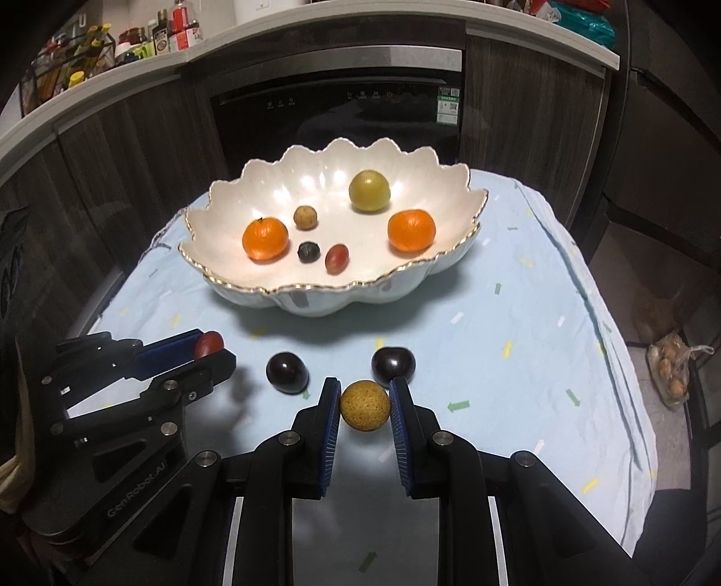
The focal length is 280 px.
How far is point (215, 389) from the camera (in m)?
0.177
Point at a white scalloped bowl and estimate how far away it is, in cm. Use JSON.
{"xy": [315, 297], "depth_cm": 15.2}
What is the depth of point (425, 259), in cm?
15.2
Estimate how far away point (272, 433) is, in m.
0.157
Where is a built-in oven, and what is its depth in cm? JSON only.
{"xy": [338, 112], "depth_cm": 48.0}
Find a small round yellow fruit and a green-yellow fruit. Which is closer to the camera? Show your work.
Small round yellow fruit: pixel (365, 404), depth ≈ 10.3 cm
Green-yellow fruit: pixel (370, 190), depth ≈ 27.6 cm
Depths: 10.3 < 27.6
Answer: small round yellow fruit
